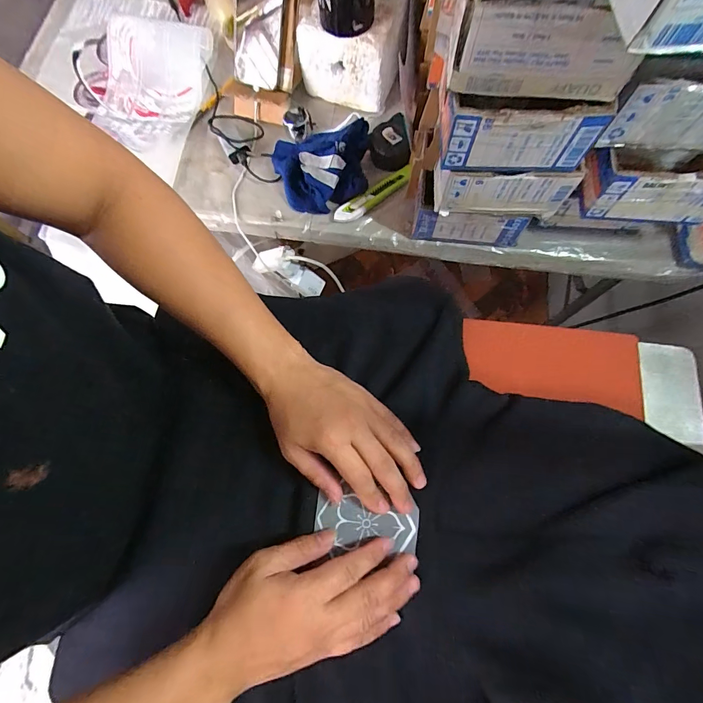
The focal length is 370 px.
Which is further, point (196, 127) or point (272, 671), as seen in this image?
point (196, 127)

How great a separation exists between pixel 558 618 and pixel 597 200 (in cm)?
45.5

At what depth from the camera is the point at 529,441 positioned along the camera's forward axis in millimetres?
337

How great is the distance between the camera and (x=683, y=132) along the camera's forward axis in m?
0.397

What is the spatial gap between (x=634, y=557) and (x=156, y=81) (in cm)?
97.0

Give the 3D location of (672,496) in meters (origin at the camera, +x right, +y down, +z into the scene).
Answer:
(0.275, 0.124, 0.316)

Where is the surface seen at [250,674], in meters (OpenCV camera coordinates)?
(-0.073, 0.233, 0.267)

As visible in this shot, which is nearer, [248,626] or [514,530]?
[248,626]

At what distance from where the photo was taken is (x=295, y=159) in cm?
58.3

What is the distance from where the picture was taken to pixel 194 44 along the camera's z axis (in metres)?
0.681

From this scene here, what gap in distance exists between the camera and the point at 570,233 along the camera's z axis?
1.870 ft

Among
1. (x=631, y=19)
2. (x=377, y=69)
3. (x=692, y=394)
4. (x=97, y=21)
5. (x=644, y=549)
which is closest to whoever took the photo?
(x=631, y=19)

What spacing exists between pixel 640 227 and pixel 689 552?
1.550 ft

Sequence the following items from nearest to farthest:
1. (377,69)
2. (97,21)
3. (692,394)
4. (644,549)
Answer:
(644,549), (692,394), (377,69), (97,21)

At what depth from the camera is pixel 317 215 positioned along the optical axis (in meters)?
0.593

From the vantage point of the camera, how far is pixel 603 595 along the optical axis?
29.7cm

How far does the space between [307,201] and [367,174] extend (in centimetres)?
11.2

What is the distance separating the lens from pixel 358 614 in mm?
281

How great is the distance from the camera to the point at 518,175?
0.420 metres

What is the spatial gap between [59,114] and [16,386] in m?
0.181

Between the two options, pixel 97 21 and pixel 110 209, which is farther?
pixel 97 21

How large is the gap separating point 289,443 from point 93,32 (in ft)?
3.049

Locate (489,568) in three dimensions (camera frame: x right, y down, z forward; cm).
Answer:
(11.7, 18.4, 31.3)
